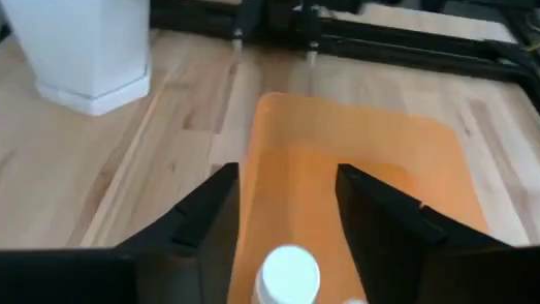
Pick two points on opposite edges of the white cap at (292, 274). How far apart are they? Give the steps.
Physical size ≈ 3.7 cm
Opposite edges: (258, 274), (319, 274)
Size in pixels = 319 − 258 = 61 px
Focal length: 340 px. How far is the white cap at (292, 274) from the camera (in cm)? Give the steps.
Depth = focal length × physical size / size in pixels = 340 × 3.7 / 61 = 20.6 cm
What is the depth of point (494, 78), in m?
0.487
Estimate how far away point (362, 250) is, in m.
0.085
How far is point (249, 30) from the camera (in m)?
0.473
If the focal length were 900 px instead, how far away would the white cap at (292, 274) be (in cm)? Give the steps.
Depth = focal length × physical size / size in pixels = 900 × 3.7 / 61 = 54.6 cm
